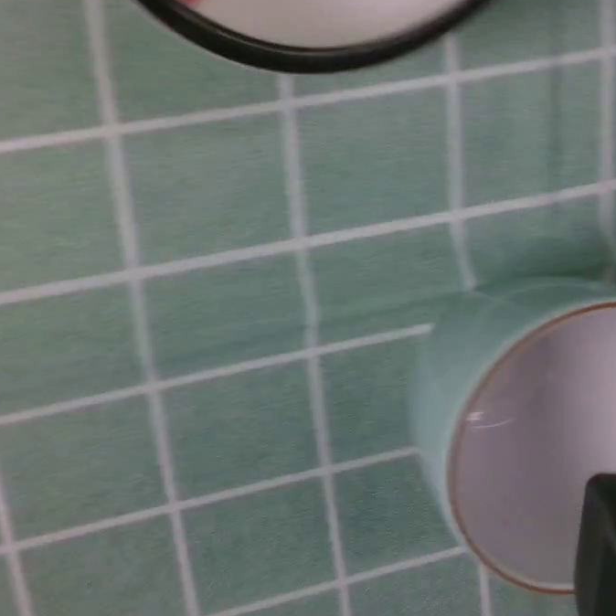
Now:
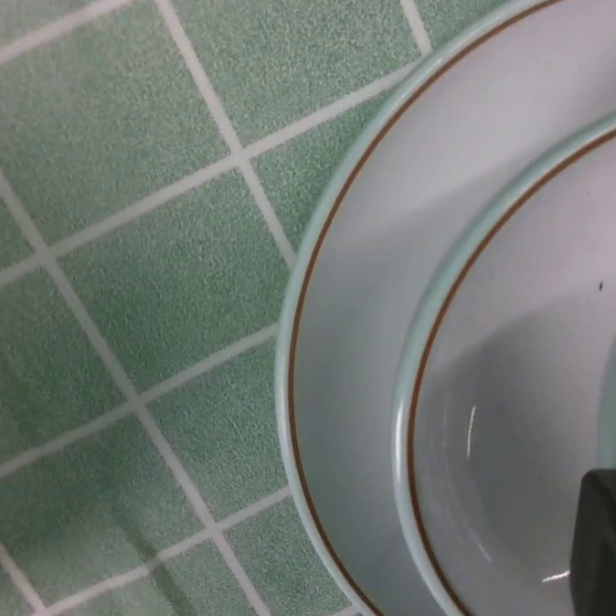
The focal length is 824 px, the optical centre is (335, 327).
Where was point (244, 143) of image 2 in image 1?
out of view
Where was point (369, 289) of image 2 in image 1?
out of view
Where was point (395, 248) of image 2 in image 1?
out of view
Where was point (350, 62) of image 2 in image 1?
out of view
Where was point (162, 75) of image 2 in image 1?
out of view
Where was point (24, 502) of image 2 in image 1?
out of view
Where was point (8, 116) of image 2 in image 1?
out of view
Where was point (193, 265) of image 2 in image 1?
out of view
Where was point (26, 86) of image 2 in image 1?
out of view
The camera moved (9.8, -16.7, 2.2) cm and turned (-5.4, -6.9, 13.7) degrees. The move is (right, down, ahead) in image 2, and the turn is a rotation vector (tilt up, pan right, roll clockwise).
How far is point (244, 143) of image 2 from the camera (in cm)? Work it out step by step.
Same point in image 1: out of view, so can't triangulate
Estimated depth: about 18.1 cm
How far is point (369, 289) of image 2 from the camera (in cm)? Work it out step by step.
Same point in image 1: out of view, so can't triangulate
Estimated depth: about 18.1 cm
